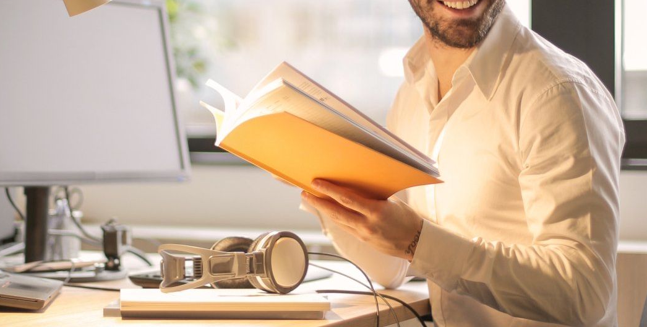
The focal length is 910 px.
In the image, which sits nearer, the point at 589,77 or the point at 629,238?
the point at 589,77

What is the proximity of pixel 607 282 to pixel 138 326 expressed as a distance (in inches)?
25.6

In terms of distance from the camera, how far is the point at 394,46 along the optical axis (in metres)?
2.75

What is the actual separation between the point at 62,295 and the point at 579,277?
2.66 ft

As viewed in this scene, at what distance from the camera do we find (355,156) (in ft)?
3.96

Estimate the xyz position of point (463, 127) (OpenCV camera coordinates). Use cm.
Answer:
(24, -6, 157)

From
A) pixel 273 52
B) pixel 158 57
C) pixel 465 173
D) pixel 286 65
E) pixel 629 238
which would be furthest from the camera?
pixel 273 52

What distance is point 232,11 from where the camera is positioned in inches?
115

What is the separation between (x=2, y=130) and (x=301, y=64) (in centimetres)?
136

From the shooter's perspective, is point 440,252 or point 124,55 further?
point 124,55

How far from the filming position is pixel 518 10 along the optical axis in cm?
253

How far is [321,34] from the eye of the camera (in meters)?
2.83

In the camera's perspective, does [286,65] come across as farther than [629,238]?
No

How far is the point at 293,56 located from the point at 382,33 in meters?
0.29

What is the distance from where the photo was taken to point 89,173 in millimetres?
1731

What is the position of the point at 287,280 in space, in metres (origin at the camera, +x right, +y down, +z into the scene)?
(-0.06, 0.18, 1.41)

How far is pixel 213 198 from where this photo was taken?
108 inches

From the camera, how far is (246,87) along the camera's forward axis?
2920 mm

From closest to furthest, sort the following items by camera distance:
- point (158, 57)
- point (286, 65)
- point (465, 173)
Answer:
point (286, 65), point (465, 173), point (158, 57)

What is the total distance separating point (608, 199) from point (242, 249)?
57 cm

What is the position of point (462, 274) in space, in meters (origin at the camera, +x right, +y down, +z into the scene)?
(0.20, 0.16, 1.34)

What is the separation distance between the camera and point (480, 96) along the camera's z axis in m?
1.55

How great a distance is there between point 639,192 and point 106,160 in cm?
135
